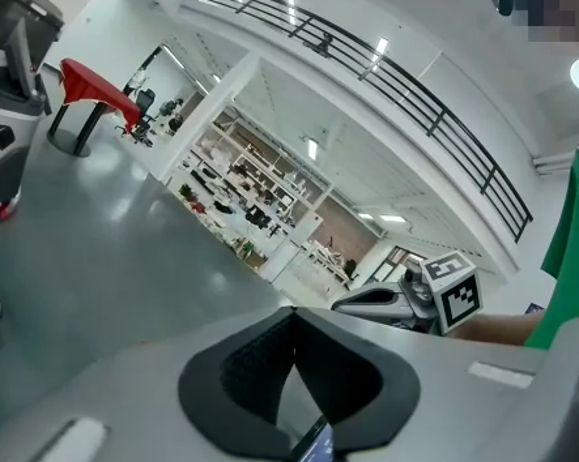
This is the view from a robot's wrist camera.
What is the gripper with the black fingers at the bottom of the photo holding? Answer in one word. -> Nothing
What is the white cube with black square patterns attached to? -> The patterned cube is on a grey and black handheld device next to a person's arm.
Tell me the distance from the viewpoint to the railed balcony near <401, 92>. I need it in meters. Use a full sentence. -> The depth of the railed balcony near <401, 92> is 2.32 meters.
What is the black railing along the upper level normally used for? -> It is used to keep people from falling off the edge of the upper level.
